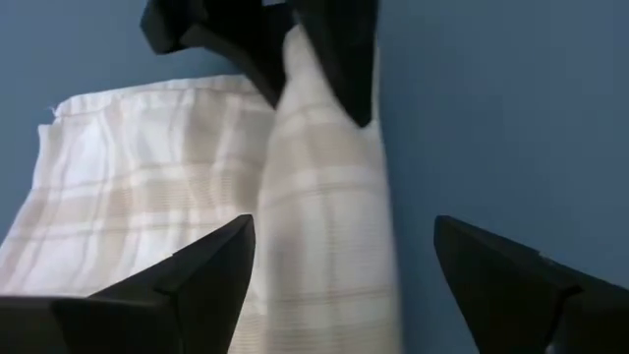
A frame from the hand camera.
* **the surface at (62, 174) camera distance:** 25.9 centimetres.
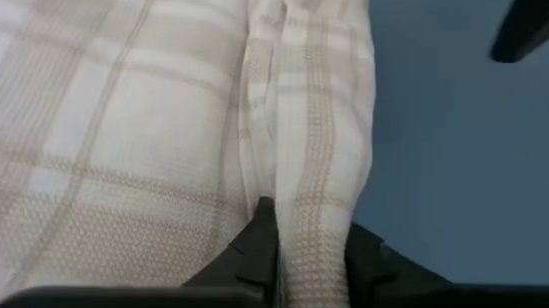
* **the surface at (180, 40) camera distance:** 12.5 centimetres.
